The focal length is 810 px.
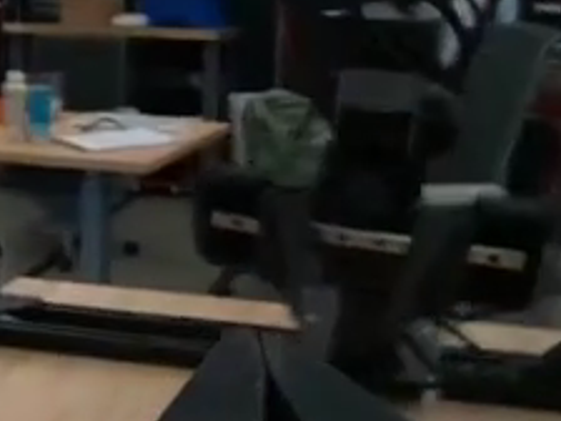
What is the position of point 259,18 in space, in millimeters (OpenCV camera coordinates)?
(-124, -994, 4274)

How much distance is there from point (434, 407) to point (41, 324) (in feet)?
1.201

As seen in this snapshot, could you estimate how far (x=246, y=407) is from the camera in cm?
8.1

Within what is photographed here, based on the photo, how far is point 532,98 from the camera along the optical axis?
190.6 cm

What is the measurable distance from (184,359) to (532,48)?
4.822 feet

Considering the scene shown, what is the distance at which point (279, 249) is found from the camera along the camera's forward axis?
0.441m

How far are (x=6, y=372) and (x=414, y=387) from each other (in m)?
0.350

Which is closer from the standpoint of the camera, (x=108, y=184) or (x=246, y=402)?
(x=246, y=402)

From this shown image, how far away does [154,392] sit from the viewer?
67.0cm

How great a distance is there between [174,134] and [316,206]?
192.3 centimetres

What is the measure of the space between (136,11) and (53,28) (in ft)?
1.645

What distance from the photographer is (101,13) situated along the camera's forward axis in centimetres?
415.1

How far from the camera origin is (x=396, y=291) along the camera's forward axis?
1.405 feet

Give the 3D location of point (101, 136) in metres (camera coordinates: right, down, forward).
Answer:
(-0.502, -0.205, 2.228)

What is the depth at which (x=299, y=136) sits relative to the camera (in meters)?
3.258

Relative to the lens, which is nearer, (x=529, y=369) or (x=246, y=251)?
(x=246, y=251)

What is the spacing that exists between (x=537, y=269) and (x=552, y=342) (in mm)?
414

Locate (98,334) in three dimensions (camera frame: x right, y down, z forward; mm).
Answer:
(-171, 116, 742)

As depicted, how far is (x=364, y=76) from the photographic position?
0.454 meters

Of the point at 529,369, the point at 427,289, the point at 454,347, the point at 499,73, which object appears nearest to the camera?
the point at 427,289

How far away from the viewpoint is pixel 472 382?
0.695 metres

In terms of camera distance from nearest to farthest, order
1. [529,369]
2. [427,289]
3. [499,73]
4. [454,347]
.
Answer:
[427,289] → [529,369] → [454,347] → [499,73]

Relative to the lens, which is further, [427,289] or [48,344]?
[48,344]
